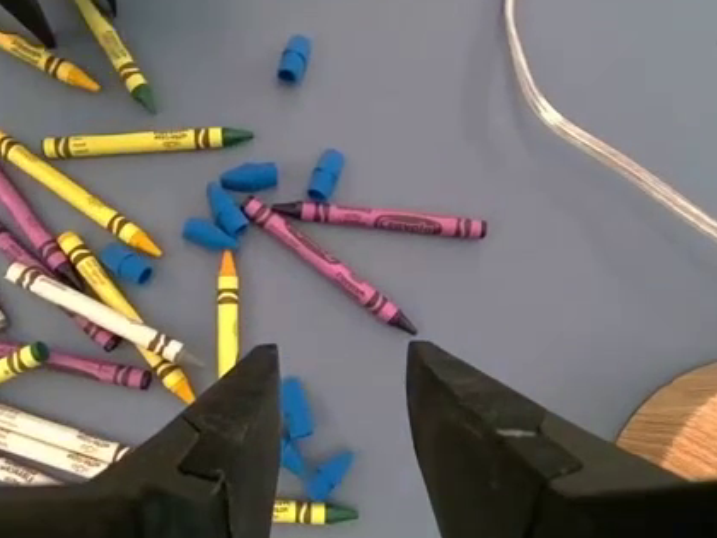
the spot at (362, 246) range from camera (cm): 24
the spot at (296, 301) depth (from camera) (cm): 24
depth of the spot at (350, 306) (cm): 24
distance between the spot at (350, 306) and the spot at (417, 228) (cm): 4
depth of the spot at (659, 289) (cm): 26
